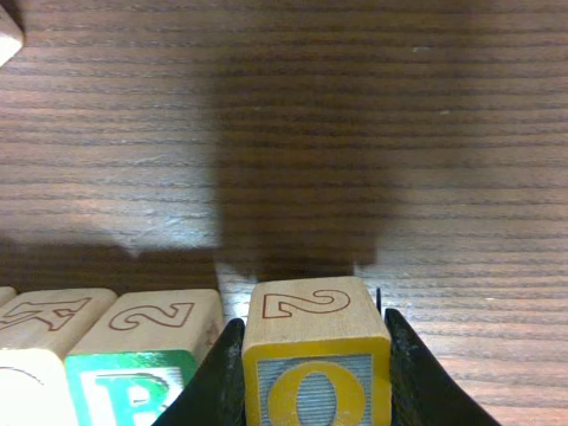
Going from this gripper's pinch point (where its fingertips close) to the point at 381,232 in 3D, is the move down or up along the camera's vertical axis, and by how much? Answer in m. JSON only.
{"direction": "up", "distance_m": 0.029}

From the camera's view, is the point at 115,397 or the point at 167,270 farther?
the point at 167,270

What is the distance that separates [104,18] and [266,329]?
8.6 cm

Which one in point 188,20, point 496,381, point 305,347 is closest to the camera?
point 305,347

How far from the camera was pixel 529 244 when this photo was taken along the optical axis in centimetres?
10.9

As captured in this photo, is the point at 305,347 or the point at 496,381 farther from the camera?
the point at 496,381

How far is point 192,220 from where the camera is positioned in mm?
111

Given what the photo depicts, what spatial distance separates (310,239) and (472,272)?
0.163ft

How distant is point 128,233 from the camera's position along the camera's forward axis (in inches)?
4.45

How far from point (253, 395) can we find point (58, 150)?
0.271ft

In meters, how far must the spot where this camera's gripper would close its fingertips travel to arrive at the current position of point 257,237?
0.035

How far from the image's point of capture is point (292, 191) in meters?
0.108

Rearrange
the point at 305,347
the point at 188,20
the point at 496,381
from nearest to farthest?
1. the point at 305,347
2. the point at 188,20
3. the point at 496,381

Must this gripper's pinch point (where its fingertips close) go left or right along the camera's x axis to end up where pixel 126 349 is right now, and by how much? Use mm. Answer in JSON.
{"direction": "left", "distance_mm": 41}

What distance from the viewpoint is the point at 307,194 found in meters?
0.108

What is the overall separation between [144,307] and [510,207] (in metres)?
0.107

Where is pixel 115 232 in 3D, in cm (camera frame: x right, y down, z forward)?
(-4.8, 0.6, 11.3)

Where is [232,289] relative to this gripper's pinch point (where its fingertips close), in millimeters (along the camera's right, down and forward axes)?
(-20, -12, 22)

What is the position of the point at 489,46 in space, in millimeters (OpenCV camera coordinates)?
(53, -43, 95)

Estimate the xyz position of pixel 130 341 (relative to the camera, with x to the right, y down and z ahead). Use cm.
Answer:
(-3.6, 3.0, 9.2)

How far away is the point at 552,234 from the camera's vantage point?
0.108m

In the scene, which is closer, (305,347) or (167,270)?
(305,347)

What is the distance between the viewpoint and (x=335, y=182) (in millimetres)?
106

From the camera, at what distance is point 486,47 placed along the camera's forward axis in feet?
0.313

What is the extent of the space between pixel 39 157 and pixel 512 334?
14.9 cm

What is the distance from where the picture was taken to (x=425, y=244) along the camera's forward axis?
11.0cm

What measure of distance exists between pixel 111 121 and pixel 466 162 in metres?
0.097
